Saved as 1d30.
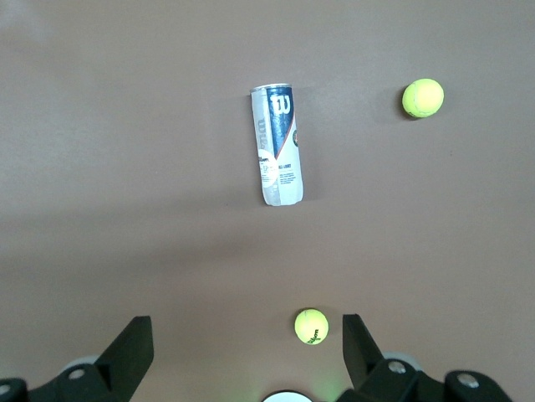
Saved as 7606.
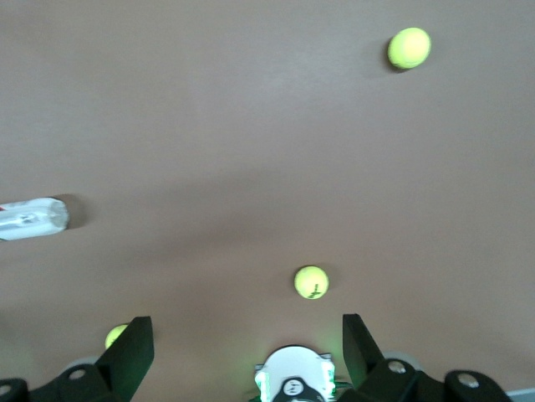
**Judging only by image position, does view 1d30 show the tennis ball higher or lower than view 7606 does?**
Higher.

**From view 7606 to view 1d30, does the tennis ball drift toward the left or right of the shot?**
Right.

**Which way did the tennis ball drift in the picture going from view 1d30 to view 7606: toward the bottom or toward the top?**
Toward the bottom.

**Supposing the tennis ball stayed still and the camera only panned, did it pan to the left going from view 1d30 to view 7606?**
No.

